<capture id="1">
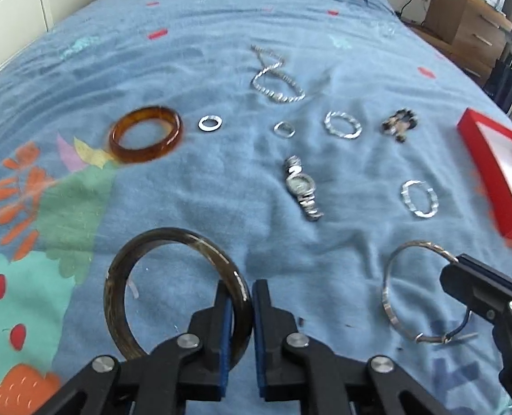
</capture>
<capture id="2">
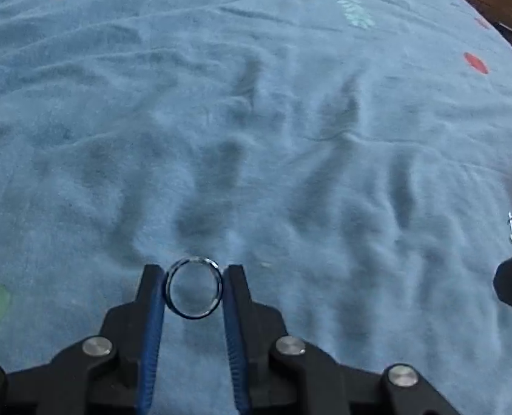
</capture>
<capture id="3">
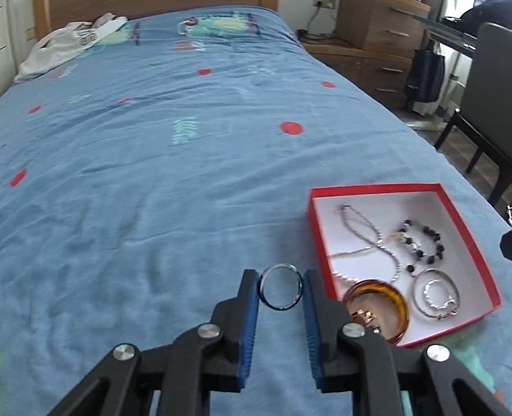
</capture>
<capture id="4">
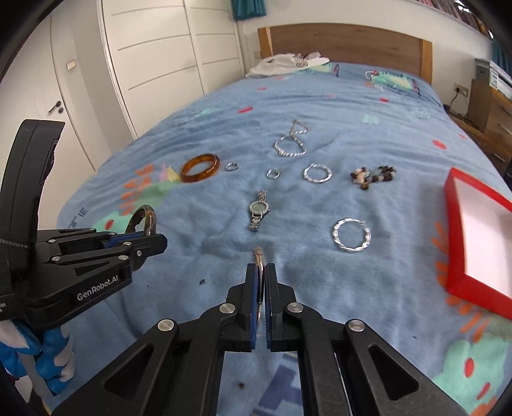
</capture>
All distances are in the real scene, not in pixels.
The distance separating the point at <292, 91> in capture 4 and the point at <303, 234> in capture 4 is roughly 68.1 cm.
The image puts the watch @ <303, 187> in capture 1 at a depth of 22.6 cm.
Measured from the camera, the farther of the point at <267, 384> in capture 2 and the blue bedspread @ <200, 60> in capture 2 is the blue bedspread @ <200, 60> in capture 2.
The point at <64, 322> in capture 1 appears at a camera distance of 14.3 cm.
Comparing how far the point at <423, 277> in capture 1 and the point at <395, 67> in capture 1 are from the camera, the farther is the point at <395, 67> in capture 1.
